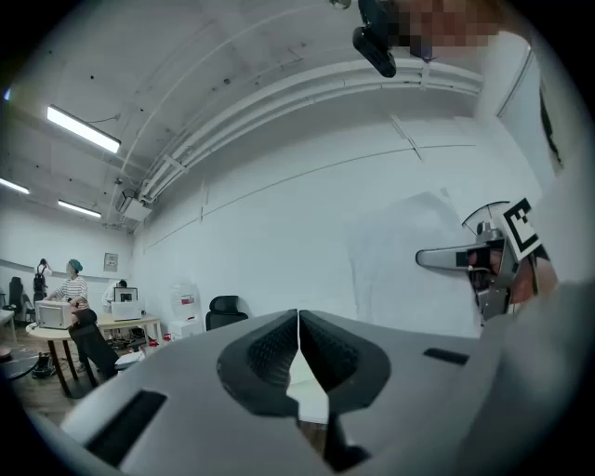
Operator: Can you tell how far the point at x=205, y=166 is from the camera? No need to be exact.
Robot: Somewhere near 188cm.
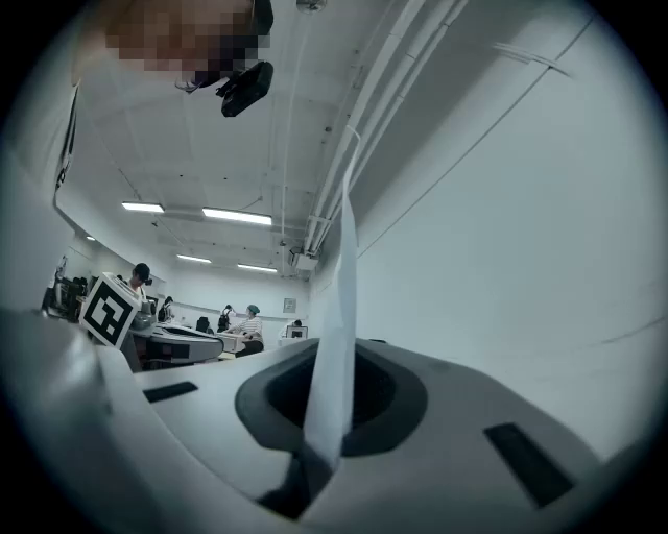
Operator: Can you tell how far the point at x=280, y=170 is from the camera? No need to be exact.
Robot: Somewhere near 249cm.
